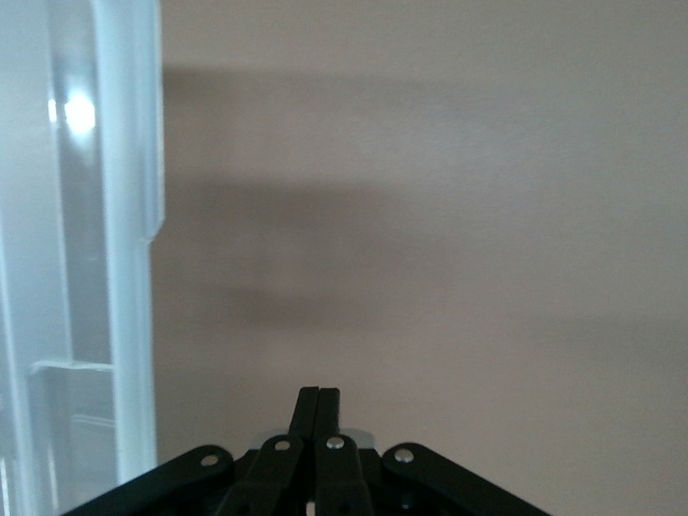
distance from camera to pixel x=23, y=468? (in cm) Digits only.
17.2
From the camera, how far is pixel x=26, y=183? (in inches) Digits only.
6.3
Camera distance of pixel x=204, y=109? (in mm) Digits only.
303
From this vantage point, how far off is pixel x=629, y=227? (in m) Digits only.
0.300
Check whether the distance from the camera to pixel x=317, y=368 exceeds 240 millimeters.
yes
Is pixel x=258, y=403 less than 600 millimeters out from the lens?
yes
